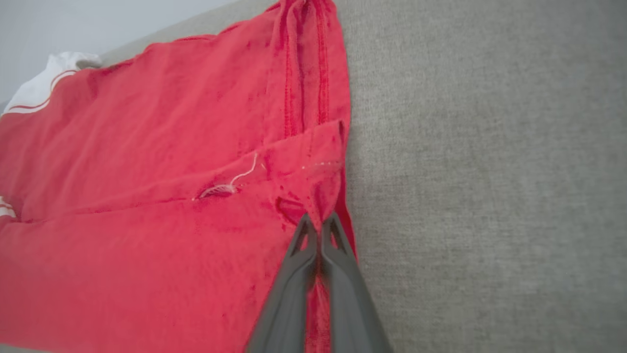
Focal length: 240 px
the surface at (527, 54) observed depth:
11.1 cm
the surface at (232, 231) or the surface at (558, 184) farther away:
The surface at (232, 231)
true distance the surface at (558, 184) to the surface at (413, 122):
6.3 cm
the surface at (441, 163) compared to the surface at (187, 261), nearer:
The surface at (441, 163)
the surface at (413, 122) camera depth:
12.0 cm
